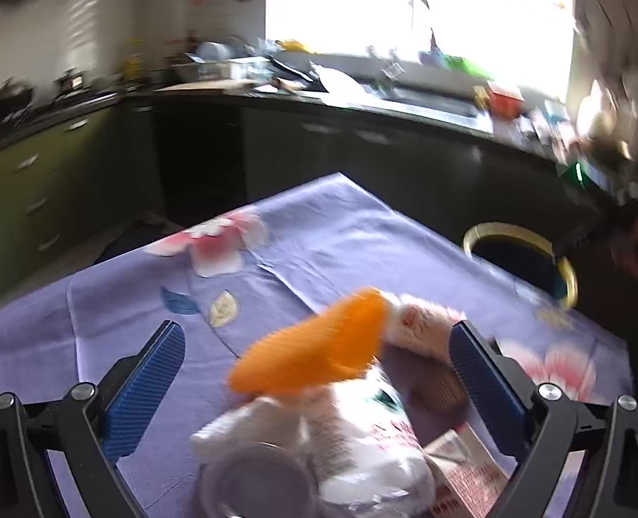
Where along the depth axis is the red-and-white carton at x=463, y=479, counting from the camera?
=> 14.6 centimeters
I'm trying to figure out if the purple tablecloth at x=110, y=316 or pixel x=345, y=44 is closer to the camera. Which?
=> the purple tablecloth at x=110, y=316
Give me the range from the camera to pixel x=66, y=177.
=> 120.9 centimeters
